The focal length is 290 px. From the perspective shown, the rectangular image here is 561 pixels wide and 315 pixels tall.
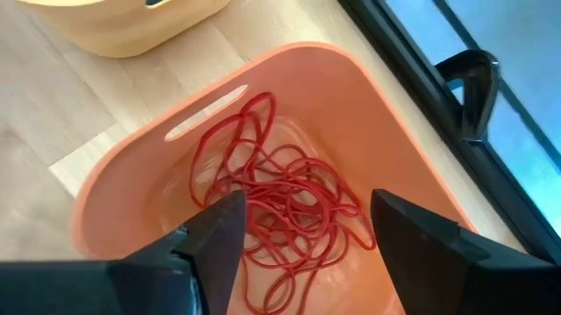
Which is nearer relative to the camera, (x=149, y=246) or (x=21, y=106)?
(x=149, y=246)

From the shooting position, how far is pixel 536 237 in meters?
0.245

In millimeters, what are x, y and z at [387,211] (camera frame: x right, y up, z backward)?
(35, -18, -92)

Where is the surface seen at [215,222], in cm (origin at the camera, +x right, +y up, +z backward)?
(-1.7, -1.8, -7.6)

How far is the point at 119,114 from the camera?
0.182m

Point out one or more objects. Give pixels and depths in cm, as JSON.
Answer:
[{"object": "orange basket", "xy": [368, 96], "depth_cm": 14.7}]

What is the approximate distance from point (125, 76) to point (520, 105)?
1.725m

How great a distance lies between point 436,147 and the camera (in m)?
0.245

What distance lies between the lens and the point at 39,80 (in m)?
0.173

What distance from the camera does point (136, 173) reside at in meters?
0.132

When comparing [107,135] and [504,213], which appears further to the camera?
[504,213]

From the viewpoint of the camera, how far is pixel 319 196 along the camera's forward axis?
0.200 m

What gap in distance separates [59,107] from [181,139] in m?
0.094

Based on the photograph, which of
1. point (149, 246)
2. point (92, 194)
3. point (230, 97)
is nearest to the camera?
point (149, 246)

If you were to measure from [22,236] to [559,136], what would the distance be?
1914 mm

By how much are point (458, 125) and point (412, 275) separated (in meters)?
0.199

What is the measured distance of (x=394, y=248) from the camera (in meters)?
0.088

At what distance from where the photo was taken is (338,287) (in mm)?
203
